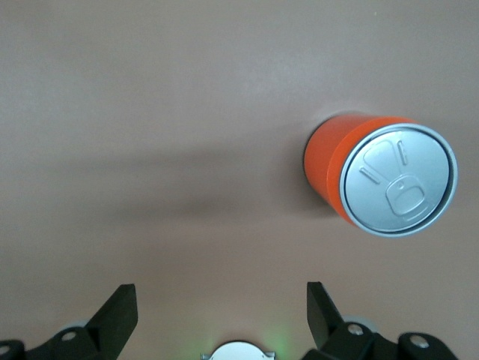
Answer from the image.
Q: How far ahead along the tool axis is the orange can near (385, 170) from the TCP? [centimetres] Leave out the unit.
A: 24.1
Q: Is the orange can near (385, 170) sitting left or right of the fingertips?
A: right
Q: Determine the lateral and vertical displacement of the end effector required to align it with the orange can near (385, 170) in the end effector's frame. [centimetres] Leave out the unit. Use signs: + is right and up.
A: [21.2, 4.7]
